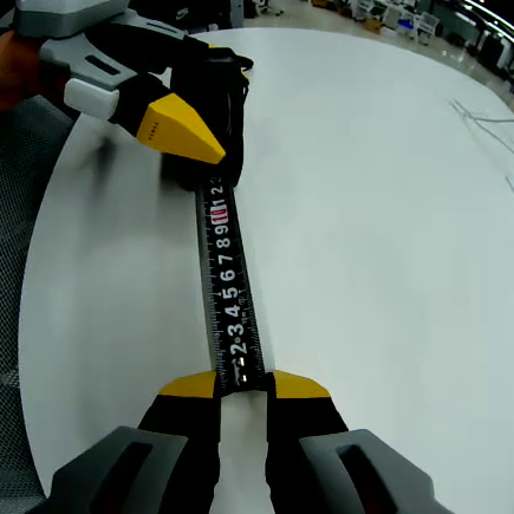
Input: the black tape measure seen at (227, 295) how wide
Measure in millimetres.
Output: I'd put it at 23 millimetres.
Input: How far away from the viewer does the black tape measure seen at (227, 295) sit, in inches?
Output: 4.7 inches.
